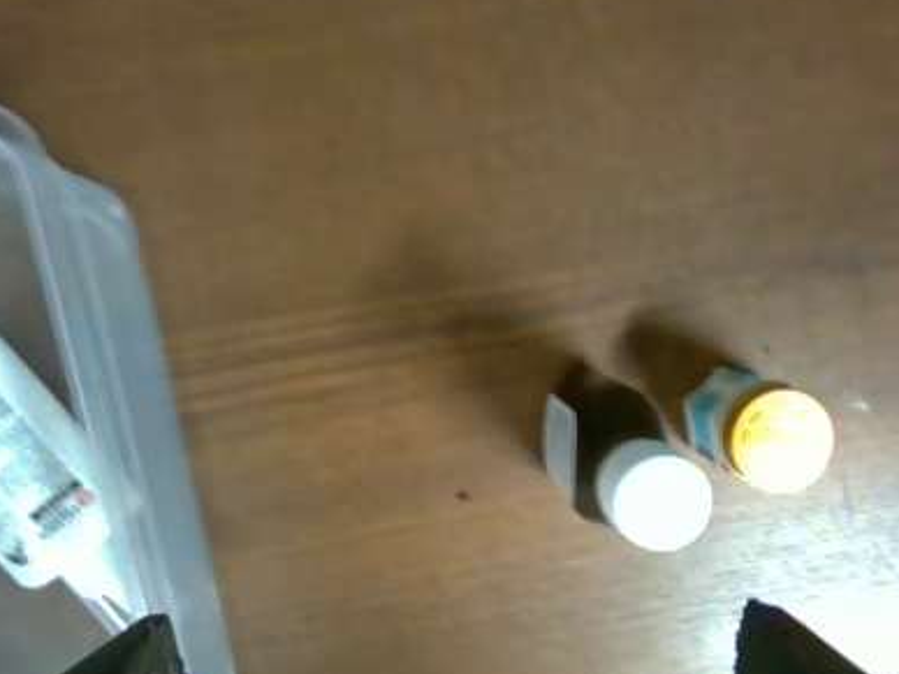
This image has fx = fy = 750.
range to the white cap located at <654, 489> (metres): 0.222
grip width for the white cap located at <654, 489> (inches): 1.4
